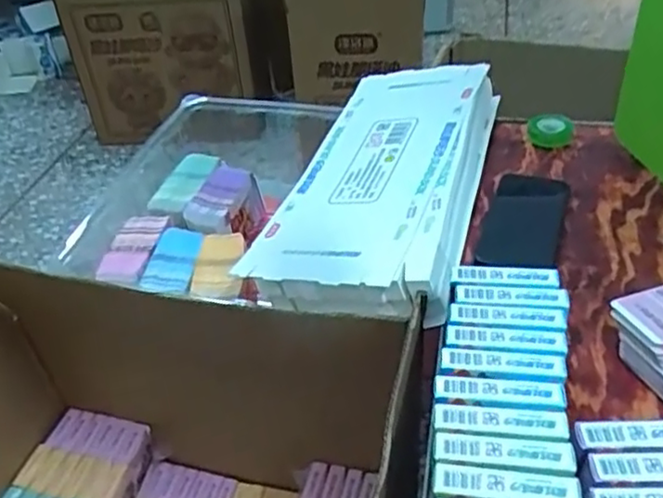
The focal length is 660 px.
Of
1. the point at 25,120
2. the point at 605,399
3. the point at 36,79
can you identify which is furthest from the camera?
the point at 36,79

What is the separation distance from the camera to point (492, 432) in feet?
1.510

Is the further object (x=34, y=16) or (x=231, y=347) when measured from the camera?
(x=34, y=16)

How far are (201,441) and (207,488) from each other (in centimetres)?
11.2

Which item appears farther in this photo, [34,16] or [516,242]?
[34,16]

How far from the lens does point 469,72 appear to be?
88.2 centimetres

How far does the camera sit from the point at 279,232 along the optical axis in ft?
2.421

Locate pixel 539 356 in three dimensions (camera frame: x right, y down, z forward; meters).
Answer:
(0.158, 0.082, 0.504)

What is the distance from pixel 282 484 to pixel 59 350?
1.182 feet

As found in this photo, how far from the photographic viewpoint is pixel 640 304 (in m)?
0.580

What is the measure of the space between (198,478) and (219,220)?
398 millimetres

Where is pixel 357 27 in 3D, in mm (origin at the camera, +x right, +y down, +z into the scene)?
(61, -514, 1536)

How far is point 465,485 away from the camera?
0.431m

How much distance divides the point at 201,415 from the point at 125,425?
177 mm

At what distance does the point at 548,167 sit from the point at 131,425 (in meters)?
0.681

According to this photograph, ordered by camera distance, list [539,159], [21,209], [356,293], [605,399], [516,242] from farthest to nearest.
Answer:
[21,209] → [539,159] → [516,242] → [356,293] → [605,399]

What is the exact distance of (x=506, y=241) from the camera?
70.7 cm

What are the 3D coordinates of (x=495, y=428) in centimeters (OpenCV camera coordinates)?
(11.4, 12.5, 46.3)

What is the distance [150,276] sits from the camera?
809 millimetres

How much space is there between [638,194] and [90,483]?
2.576ft

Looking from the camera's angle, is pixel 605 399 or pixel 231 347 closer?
pixel 605 399

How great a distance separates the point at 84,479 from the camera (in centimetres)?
89.6

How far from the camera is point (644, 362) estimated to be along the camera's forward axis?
553 millimetres
